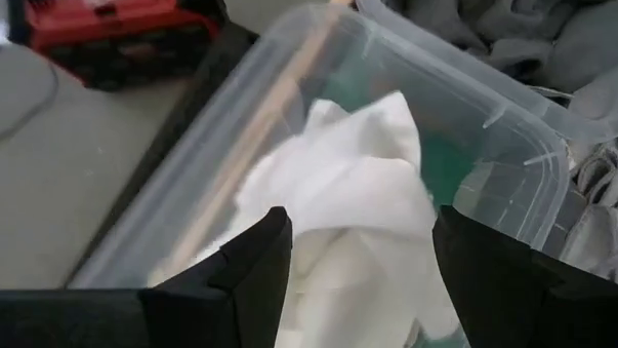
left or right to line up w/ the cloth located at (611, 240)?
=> right
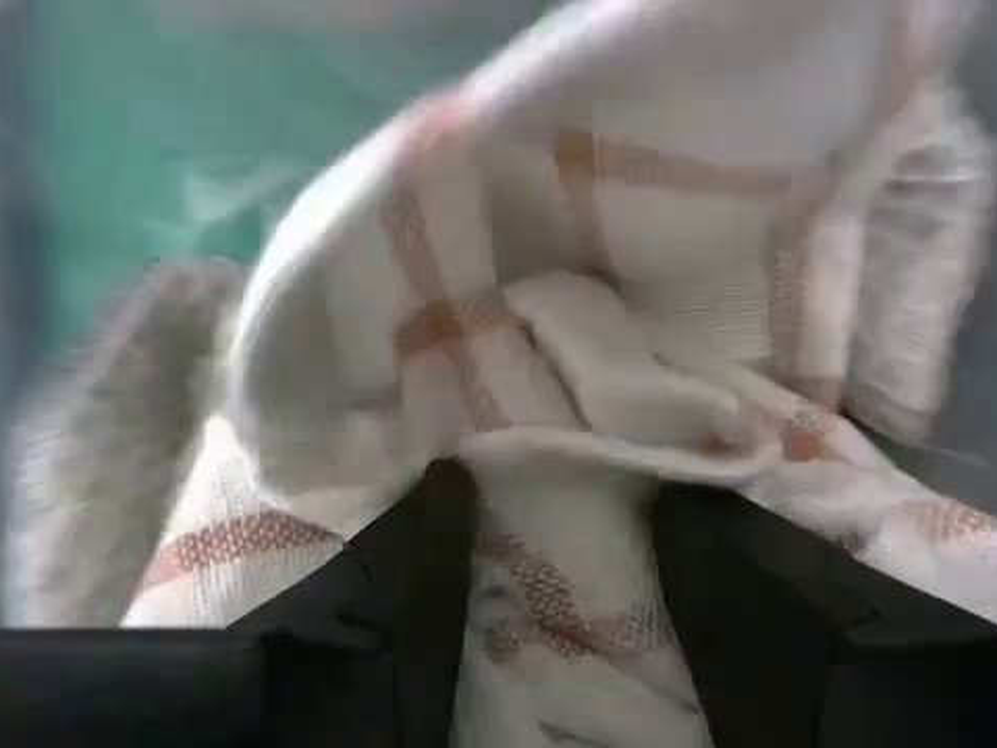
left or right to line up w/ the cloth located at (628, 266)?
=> right
